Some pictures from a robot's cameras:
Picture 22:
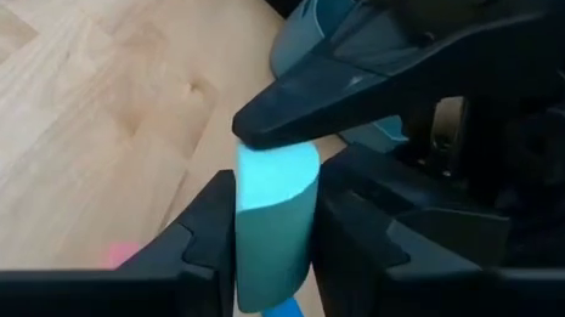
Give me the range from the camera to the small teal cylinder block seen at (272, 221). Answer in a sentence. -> Looking through the camera, the small teal cylinder block seen at (272, 221) is about 7.7 cm away.
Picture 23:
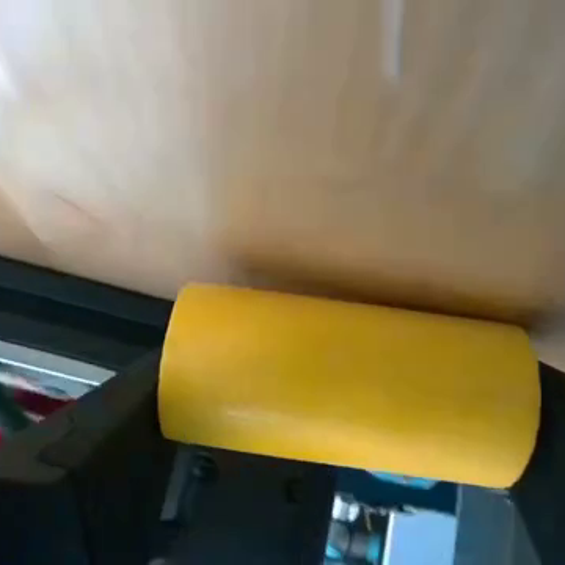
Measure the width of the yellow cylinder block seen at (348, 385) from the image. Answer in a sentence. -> The yellow cylinder block seen at (348, 385) has a width of 2.6 cm.
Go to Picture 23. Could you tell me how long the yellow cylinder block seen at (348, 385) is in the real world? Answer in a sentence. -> From one end to the other, the yellow cylinder block seen at (348, 385) is roughly 5.8 cm.
